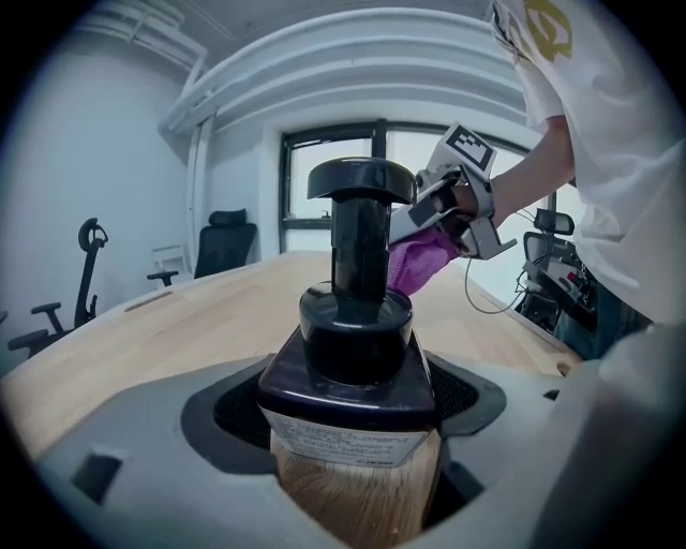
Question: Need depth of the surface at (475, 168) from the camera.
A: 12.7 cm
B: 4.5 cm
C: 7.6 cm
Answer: A

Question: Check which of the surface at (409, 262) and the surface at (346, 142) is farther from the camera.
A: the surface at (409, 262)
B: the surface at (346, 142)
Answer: B

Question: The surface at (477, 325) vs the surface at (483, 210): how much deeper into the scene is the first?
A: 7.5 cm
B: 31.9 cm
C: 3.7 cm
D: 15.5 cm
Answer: A

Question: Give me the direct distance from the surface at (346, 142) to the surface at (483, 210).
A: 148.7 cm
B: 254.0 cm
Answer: A

